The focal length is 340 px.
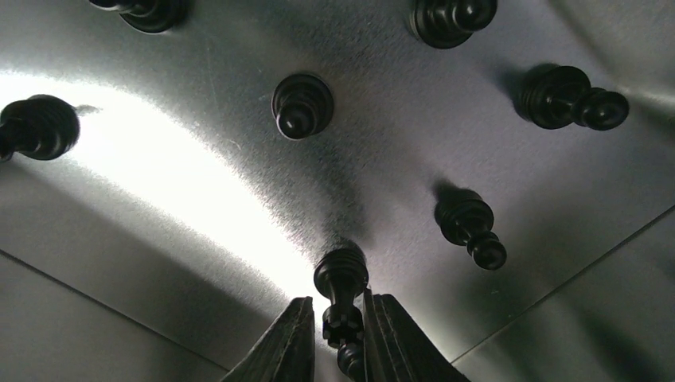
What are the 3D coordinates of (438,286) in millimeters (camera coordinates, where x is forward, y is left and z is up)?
(117, -34, -32)

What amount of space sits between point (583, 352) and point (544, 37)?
119 mm

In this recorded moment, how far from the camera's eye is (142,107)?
9.0 centimetres

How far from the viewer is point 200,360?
130 mm

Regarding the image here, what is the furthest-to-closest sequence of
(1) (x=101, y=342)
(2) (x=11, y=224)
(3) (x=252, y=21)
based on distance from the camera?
(1) (x=101, y=342) → (2) (x=11, y=224) → (3) (x=252, y=21)

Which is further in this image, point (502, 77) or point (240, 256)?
point (240, 256)

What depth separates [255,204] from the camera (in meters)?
0.10

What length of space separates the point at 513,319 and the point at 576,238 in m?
0.04

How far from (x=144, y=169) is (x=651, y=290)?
0.17 metres

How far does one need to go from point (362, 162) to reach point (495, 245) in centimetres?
4.1

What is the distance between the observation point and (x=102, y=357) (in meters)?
0.13

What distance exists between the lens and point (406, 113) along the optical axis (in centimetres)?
9.3

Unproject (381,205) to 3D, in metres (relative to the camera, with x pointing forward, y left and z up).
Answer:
(0.104, -0.013, -0.004)

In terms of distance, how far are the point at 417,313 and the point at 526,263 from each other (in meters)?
0.04

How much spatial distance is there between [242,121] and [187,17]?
0.03m

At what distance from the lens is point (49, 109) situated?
0.09 m

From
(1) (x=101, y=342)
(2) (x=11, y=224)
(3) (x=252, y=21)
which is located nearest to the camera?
(3) (x=252, y=21)

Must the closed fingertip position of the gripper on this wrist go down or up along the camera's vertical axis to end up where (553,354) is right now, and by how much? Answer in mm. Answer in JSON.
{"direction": "down", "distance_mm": 29}

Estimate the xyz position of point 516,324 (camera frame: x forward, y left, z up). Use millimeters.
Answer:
(125, -65, -48)

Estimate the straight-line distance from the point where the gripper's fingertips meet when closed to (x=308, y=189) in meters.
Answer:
0.04

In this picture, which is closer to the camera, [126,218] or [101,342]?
[126,218]

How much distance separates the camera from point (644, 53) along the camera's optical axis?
8.7 centimetres

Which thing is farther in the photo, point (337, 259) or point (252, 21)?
point (337, 259)

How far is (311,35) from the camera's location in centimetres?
8.4

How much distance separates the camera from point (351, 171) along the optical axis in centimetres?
9.9

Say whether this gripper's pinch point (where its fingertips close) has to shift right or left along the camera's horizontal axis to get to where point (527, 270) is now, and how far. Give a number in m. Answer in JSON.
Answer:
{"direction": "right", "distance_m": 0.062}

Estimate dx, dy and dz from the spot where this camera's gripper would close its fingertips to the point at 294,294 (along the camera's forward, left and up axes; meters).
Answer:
(0.023, 0.017, -0.001)
